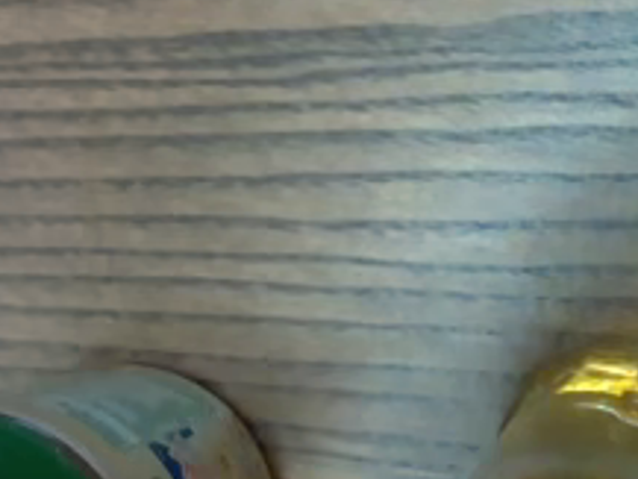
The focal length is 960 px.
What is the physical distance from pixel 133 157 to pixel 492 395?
9.6 cm

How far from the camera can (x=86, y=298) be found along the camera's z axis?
234 mm

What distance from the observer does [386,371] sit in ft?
0.69

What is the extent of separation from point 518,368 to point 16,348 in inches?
4.62

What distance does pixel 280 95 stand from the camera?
0.22 meters

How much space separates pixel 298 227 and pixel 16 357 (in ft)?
0.24

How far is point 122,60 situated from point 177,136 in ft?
0.07

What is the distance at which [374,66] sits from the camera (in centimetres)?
21.2

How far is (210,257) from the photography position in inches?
8.83

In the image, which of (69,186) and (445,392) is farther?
(69,186)

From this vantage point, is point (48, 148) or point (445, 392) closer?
point (445, 392)

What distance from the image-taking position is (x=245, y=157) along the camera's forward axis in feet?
0.73

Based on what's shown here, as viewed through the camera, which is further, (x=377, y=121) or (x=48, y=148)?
(x=48, y=148)

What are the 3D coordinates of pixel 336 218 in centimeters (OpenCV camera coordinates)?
(0.5, -0.4, 21.5)

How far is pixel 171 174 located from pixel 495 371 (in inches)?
3.33

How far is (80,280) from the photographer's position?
0.770ft

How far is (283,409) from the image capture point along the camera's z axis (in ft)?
0.72

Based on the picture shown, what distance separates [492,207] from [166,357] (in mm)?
82

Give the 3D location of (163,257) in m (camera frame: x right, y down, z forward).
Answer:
(-0.033, 0.004, 0.228)

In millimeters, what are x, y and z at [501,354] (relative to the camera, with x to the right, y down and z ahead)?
(39, 25, 202)

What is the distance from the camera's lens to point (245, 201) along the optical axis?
0.727ft
